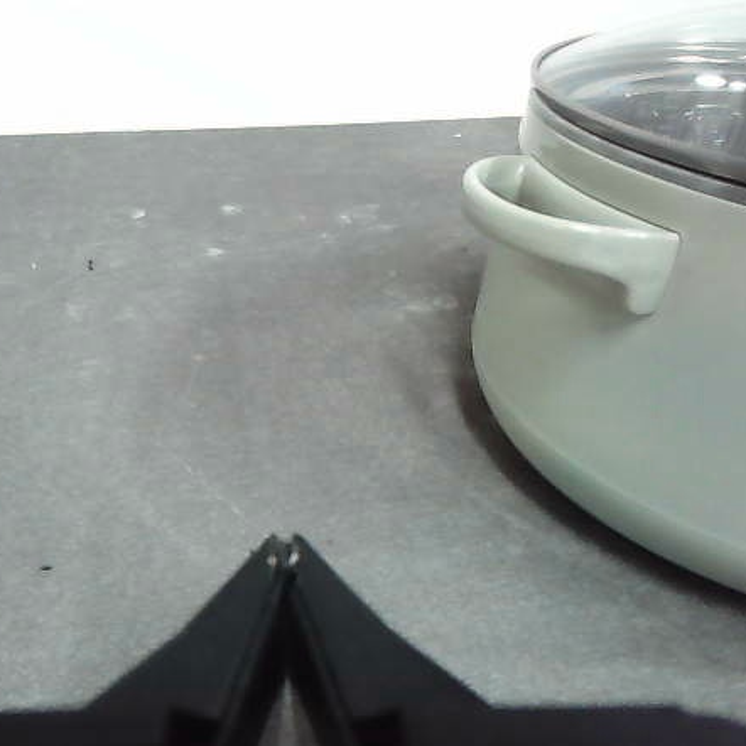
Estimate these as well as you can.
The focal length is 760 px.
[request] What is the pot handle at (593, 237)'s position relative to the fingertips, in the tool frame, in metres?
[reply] right: 0.082 meters, up: 0.042 meters and forward: 0.092 meters
